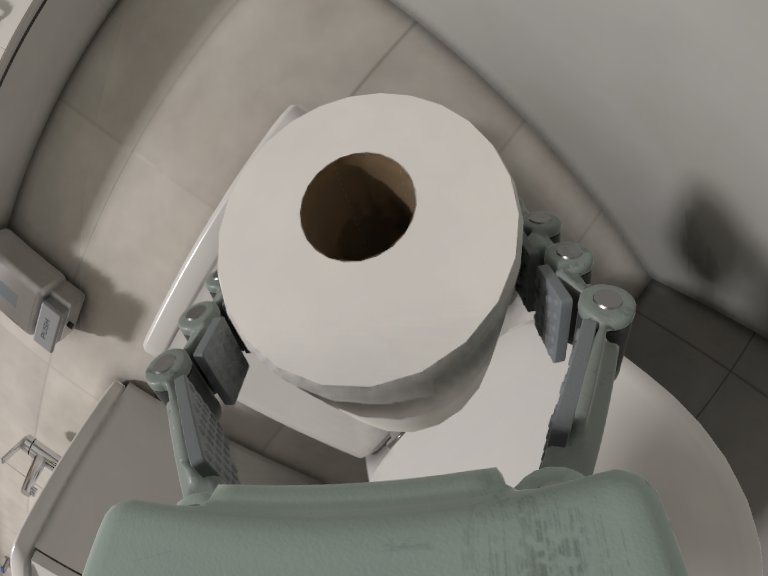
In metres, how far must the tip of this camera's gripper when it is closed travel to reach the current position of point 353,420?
0.435

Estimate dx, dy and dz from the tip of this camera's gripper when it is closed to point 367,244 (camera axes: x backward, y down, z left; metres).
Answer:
(-0.011, -0.005, 0.006)

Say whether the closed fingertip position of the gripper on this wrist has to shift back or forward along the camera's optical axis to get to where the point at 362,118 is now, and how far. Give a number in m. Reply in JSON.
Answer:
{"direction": "back", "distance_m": 0.026}

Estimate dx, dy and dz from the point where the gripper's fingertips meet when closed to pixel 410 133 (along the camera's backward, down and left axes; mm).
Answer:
(33, -36, -10)

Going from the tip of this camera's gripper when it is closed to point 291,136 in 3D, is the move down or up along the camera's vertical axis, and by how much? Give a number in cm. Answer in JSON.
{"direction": "up", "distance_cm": 3.9}

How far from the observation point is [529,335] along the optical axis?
1.284 feet

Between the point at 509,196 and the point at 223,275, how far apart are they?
0.271ft

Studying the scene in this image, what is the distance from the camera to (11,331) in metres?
0.555

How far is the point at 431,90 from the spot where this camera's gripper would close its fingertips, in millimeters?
518

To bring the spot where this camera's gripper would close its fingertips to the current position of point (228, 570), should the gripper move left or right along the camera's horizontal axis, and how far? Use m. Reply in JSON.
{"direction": "left", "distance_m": 0.017}

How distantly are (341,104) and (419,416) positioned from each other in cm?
11.4

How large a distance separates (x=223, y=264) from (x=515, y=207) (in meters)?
0.083

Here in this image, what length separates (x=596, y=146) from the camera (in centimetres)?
49.5

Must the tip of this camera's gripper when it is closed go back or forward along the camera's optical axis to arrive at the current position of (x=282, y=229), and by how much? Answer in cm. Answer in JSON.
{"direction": "back", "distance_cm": 4.2}

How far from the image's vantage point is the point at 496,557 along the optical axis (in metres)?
0.033

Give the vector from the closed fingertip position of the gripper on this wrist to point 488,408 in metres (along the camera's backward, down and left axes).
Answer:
(-0.225, 0.137, -0.108)

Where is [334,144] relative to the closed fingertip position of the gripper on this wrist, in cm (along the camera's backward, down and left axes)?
(3.0, -3.3, 1.5)

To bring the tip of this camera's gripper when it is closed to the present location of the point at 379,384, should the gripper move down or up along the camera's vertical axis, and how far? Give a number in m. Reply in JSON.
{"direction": "down", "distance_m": 0.035}

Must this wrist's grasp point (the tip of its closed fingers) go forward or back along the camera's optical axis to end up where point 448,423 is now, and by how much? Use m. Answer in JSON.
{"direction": "forward", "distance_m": 0.261}

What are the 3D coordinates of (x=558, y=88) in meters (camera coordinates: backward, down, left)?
(-0.434, -0.266, -0.233)
